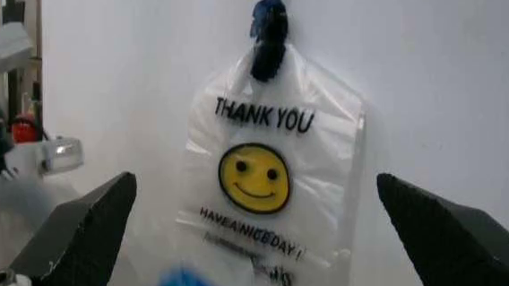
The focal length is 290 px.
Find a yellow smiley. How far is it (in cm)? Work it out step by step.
Position in the image: (253, 171)
Edges: (219, 178), (289, 178)
Apparent span = 289 - 219 = 70 px
Physical span ≈ 12.4 cm
Distance from the camera = focal length * physical span / apparent span = 290 * 12.4 / 70 = 51.4 cm
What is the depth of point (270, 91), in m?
0.477
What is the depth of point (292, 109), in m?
0.449
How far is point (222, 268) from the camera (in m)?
0.526
